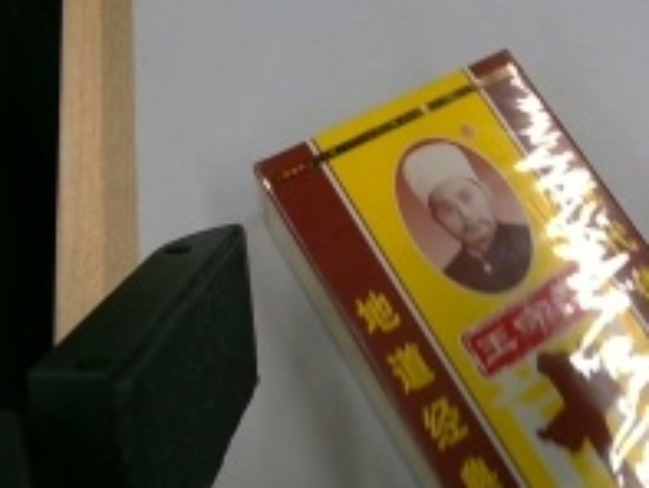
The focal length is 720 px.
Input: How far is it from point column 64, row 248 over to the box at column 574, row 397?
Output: 115 millimeters
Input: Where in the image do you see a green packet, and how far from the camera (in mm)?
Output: no green packet visible
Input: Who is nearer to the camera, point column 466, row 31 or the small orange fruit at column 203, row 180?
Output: not found
